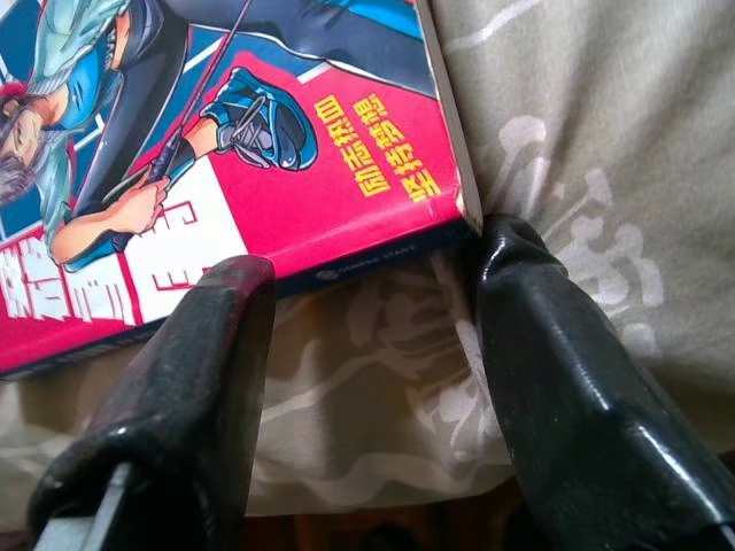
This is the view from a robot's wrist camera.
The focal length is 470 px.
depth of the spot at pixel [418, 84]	0.09 meters
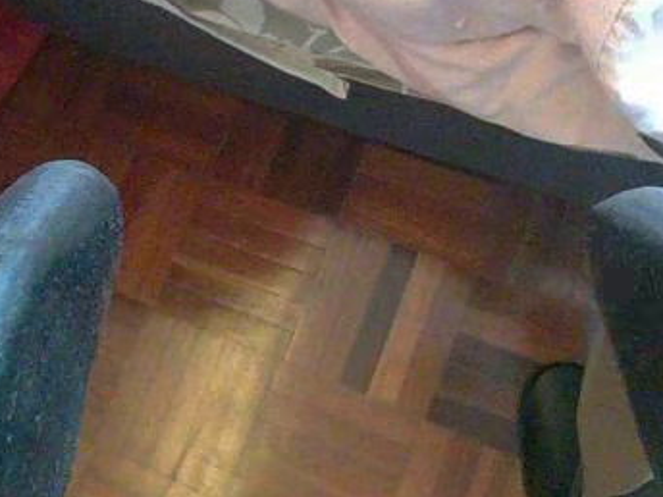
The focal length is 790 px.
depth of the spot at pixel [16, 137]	0.75 meters
